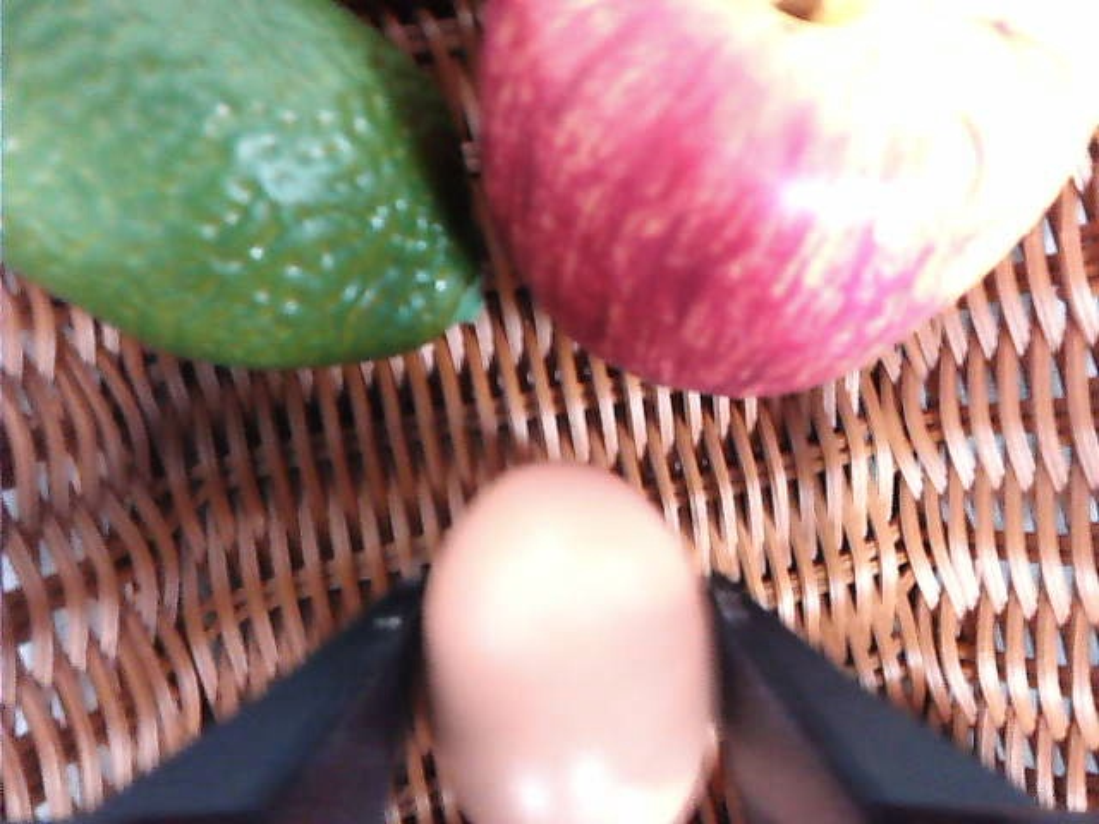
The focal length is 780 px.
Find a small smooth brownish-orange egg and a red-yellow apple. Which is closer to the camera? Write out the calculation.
Small smooth brownish-orange egg: pixel (567, 618), depth: about 9.8 cm
Red-yellow apple: pixel (742, 189), depth: about 7.2 cm
Comparison: 7.2 < 9.8
Closer to the camera: red-yellow apple
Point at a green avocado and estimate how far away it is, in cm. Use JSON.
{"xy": [234, 175], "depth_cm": 8.5}
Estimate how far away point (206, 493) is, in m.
0.134
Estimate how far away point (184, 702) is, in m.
0.130
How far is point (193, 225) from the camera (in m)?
0.086
